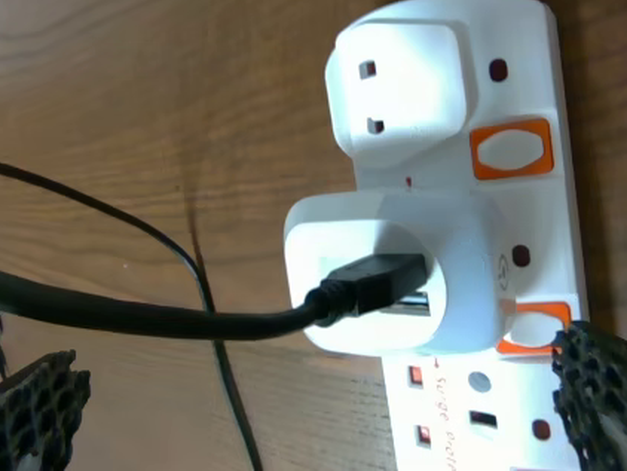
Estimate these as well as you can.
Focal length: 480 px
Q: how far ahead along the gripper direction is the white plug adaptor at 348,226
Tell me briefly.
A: About 1.9 inches.
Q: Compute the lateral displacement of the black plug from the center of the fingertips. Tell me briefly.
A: Approximately 0.6 inches to the right.
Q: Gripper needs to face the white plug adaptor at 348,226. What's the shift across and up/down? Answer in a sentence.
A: Move the gripper 0.5 inches to the right and 0.3 inches up.
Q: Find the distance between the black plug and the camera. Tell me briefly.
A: 4.1 inches, roughly.
